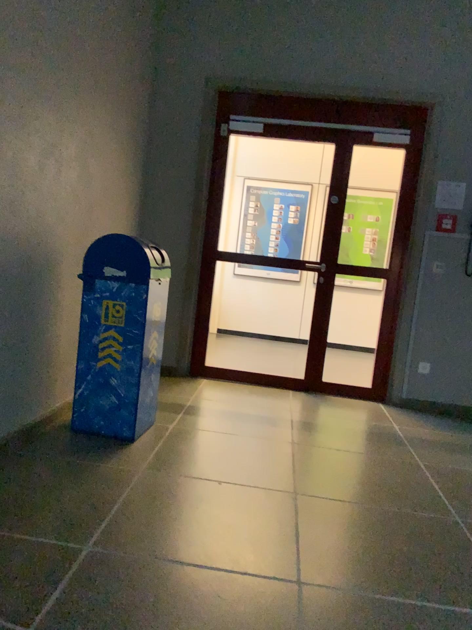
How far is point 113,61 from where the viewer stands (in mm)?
3336

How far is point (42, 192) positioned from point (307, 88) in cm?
253

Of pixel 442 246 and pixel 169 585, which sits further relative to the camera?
pixel 442 246

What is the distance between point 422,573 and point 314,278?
9.06 feet

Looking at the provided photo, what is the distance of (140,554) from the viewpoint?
5.80ft

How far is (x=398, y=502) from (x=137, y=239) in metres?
2.78

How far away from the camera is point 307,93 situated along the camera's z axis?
13.8 feet

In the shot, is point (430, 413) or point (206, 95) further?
point (206, 95)

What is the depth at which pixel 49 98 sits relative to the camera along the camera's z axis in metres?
2.51

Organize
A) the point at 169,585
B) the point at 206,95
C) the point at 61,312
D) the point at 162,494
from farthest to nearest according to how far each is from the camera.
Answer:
the point at 206,95 → the point at 61,312 → the point at 162,494 → the point at 169,585

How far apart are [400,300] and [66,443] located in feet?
9.28

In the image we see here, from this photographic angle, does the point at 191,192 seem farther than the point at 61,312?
Yes

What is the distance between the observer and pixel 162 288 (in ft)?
9.12

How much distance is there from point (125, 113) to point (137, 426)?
219 cm

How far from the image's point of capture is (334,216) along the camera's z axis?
4.28m

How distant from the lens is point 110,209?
355 cm

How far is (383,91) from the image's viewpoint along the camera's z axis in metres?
4.12

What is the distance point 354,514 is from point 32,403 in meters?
1.69

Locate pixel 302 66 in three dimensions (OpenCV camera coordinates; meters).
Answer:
(0.54, -1.92, 4.16)

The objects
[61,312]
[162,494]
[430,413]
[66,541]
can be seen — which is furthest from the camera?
[430,413]

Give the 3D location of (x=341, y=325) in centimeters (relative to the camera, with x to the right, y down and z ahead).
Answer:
(90, 14, 439)

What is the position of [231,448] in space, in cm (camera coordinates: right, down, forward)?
(-2, 76, 285)

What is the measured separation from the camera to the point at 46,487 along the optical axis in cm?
217
